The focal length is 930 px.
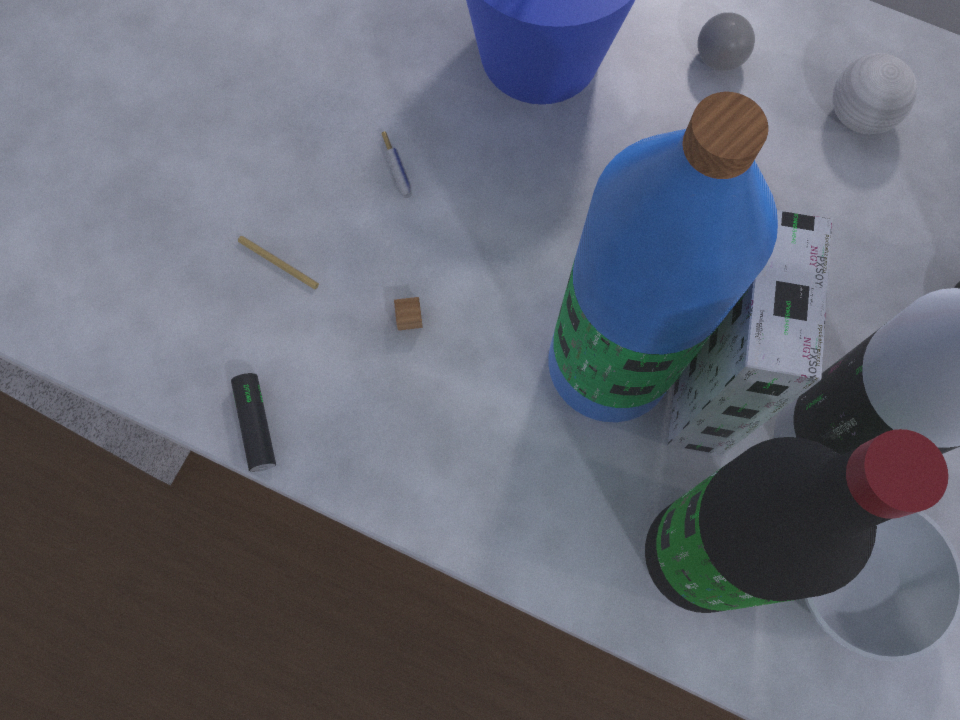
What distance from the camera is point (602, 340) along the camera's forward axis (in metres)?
0.508

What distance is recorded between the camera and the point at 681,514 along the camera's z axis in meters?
0.523

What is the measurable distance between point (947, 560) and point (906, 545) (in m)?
0.028

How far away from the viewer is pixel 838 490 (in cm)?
35.8

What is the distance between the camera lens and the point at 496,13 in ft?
1.995

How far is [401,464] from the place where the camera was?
63.5cm

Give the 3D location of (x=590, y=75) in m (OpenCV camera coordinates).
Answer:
(0.083, -0.215, 0.704)

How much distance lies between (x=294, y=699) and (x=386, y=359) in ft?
3.302

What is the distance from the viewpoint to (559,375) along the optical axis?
624mm

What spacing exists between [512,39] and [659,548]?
1.144ft

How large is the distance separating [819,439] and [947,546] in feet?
0.362

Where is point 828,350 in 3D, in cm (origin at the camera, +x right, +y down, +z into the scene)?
(24.9, -0.7, 66.5)

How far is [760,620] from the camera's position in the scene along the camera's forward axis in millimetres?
609

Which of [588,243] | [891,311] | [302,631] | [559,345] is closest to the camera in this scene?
[588,243]

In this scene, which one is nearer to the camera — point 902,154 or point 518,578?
point 518,578

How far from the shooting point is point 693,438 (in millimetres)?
613
